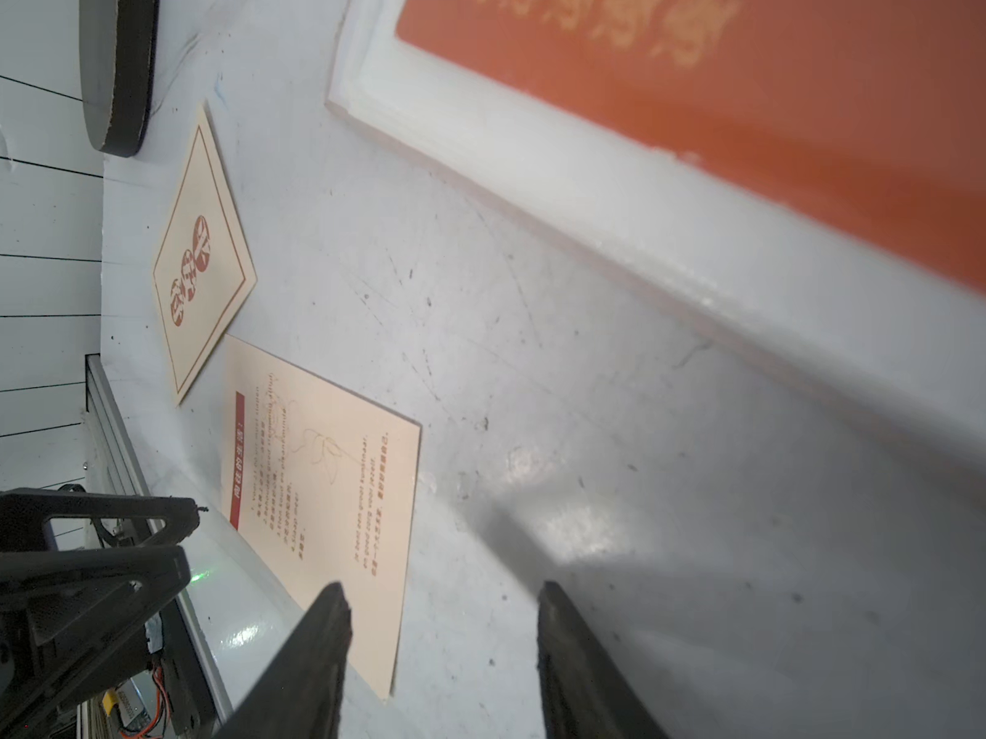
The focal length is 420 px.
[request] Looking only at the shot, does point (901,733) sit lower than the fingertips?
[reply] Yes.
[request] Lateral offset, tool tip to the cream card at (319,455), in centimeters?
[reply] Roughly 4.6 cm to the left for the cream card at (319,455).
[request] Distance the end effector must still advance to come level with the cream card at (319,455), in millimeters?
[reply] I'd say 64 mm.
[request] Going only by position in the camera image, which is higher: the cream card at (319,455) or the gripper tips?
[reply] The cream card at (319,455) is higher in the camera image.
